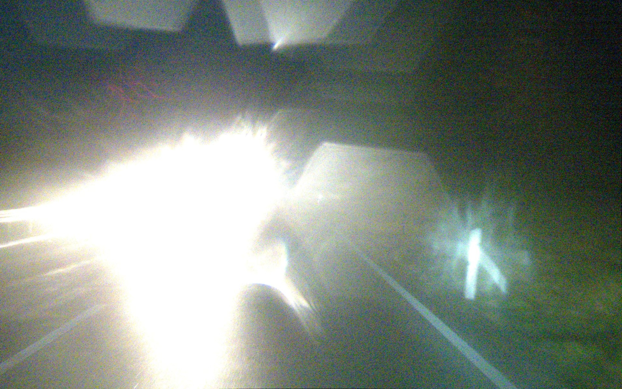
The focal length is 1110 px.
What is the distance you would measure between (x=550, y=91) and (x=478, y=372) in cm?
2116

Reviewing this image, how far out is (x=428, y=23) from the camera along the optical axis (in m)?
35.5

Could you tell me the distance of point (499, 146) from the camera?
35656 mm

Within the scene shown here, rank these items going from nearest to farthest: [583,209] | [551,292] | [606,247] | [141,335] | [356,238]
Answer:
[141,335] → [551,292] → [606,247] → [583,209] → [356,238]

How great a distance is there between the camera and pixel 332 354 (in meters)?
9.59

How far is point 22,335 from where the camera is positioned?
10.3 meters

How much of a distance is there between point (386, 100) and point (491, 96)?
728 inches

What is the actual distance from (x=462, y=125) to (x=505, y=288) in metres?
28.0

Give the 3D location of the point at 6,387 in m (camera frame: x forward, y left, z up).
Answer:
(7.77, 2.12, -1.37)

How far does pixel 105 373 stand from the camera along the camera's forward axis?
858 cm

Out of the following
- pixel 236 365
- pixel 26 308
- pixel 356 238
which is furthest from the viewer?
pixel 356 238

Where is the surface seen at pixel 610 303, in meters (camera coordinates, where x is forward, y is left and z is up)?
(12.39, -3.36, -1.26)

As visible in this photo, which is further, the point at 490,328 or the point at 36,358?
the point at 490,328

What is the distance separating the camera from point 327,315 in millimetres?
12192

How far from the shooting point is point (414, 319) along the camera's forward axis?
11.9 m

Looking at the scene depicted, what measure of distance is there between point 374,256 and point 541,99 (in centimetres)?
988

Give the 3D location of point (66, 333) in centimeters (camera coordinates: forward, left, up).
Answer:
(1077, 235, -137)

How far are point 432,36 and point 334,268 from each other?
16.5m

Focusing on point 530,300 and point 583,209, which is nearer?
point 530,300

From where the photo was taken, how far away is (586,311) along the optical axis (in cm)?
1250

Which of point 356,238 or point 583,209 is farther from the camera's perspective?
point 356,238

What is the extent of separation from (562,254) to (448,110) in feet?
81.5

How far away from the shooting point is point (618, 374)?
341 inches
